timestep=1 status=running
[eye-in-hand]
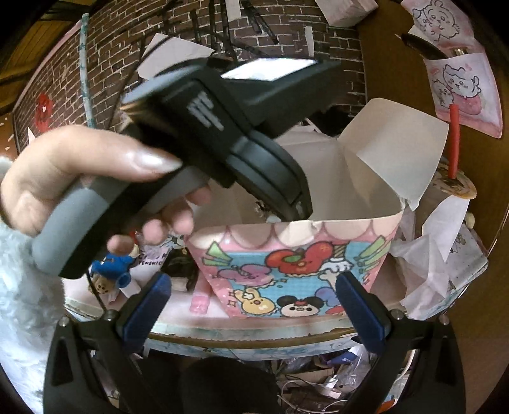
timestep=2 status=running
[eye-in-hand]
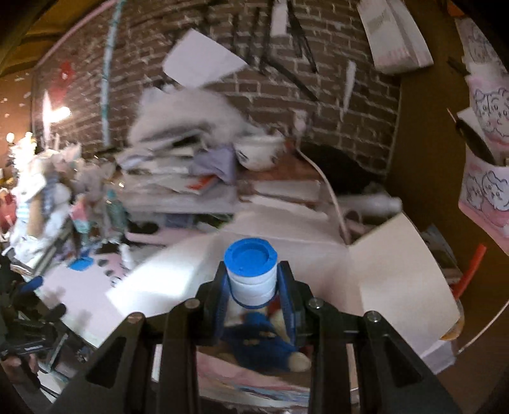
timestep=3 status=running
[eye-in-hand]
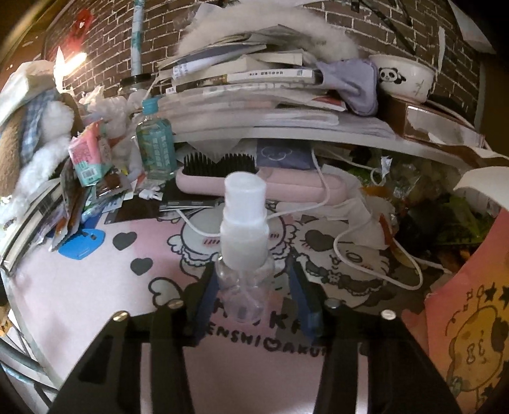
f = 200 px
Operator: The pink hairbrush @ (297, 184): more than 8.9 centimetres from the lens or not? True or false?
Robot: true
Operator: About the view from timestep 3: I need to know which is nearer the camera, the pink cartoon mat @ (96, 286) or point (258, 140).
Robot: Pretty sure it's the pink cartoon mat @ (96, 286).
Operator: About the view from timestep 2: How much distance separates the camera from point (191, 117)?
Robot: The camera is 46.0 centimetres from point (191, 117).
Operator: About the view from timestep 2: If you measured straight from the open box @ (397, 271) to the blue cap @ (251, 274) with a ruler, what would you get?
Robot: My estimate is 12.5 centimetres.
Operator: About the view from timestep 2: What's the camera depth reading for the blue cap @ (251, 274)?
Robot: 9.6 centimetres or so.
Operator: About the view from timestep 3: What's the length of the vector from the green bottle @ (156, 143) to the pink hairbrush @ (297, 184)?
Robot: ~18.8 centimetres
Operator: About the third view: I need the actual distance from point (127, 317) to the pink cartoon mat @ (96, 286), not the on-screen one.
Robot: About 10.6 centimetres, straight-line.
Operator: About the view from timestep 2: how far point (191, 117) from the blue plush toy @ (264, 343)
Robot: I get 52.3 centimetres.
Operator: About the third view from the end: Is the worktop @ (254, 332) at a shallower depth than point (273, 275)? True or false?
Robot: false
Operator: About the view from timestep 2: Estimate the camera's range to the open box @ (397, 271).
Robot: Estimated at 12.5 centimetres.
